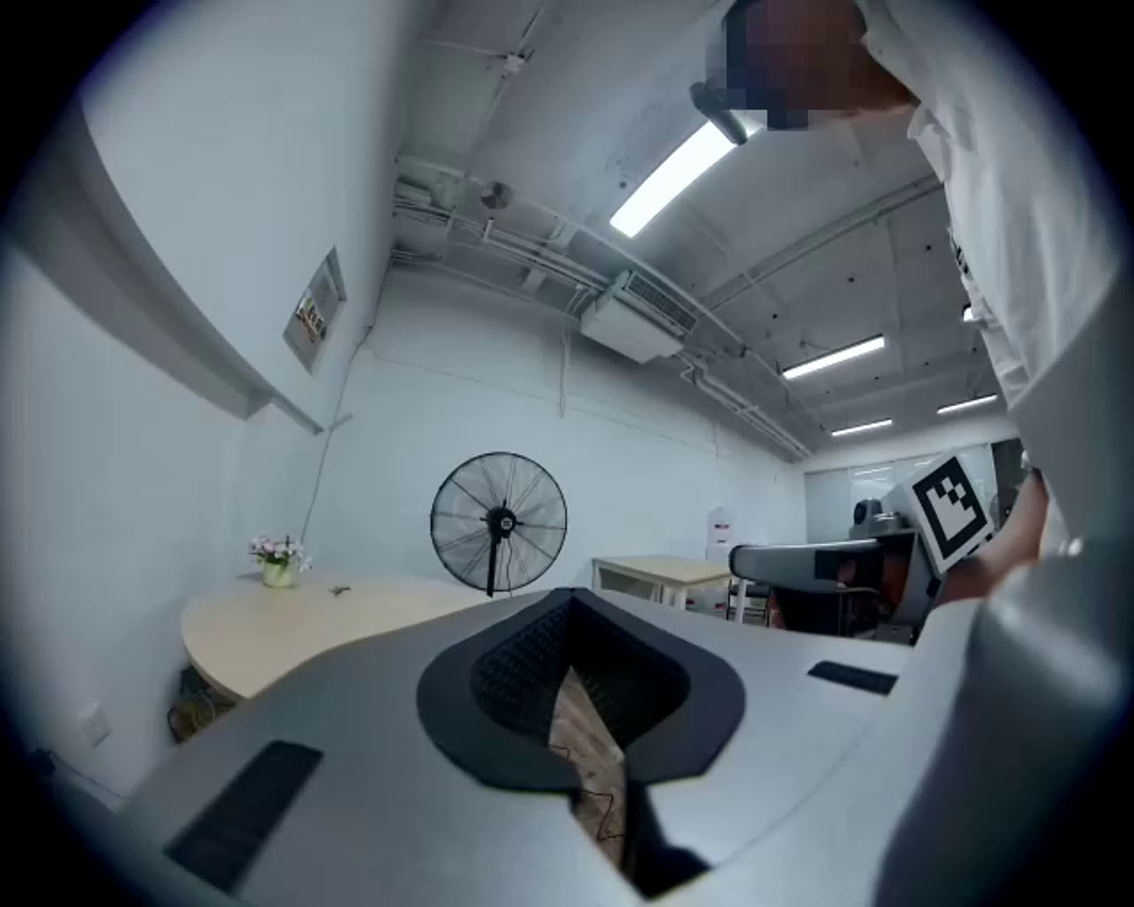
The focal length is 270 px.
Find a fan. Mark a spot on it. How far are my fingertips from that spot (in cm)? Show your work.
Where the fingertips would meet: pixel (586, 577), depth ≈ 11.0 cm
Fan: pixel (498, 521), depth ≈ 147.4 cm
Forward = object depth − fingertip depth = 147.4 − 11.0 = 136.4 cm
Right of the fingertips ≈ -40.5 cm
Down from the fingertips ≈ 32.7 cm
Distance = √(forward² + right² + down²) = √(136.4² + (-40.5)² + 32.7²) = 146.0 cm
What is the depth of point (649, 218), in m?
1.306
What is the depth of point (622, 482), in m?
2.754
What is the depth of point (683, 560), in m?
2.489
